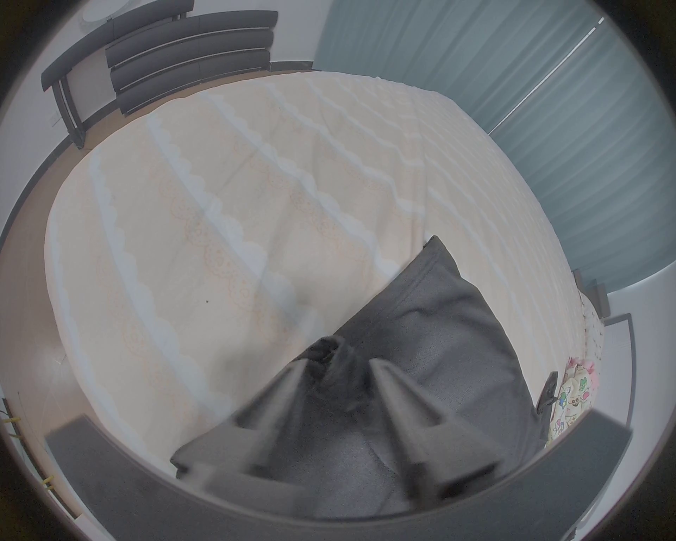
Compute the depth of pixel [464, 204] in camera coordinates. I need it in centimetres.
Depth: 23.2 centimetres.

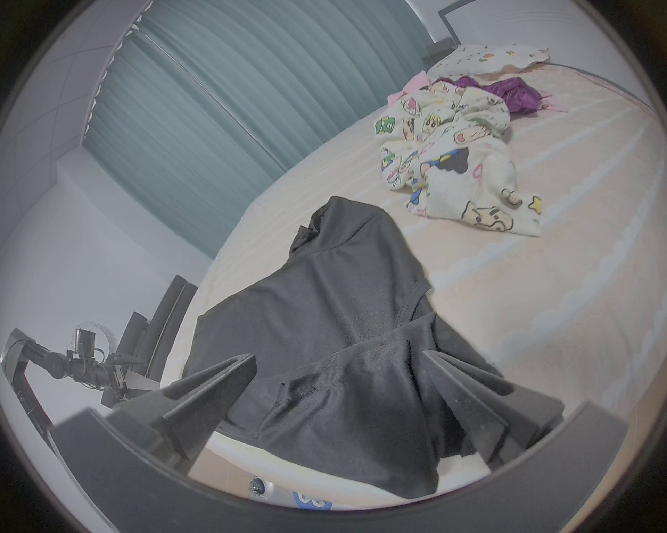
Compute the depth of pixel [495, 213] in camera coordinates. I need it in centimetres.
Depth: 12.9 centimetres.

